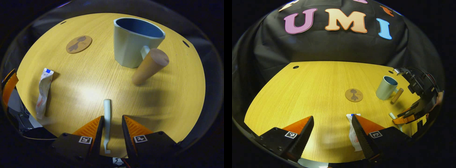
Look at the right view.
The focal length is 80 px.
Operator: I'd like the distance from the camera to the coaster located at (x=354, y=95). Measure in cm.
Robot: 34.2 centimetres
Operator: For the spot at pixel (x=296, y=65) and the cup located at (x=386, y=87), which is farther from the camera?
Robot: The spot at pixel (x=296, y=65)
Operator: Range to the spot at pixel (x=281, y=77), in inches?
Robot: 15.0 inches
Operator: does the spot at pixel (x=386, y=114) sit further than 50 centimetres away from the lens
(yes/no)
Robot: No
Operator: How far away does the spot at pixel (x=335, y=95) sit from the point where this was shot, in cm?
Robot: 33.0 centimetres
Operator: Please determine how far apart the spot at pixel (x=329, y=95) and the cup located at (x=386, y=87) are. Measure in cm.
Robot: 24.8 centimetres
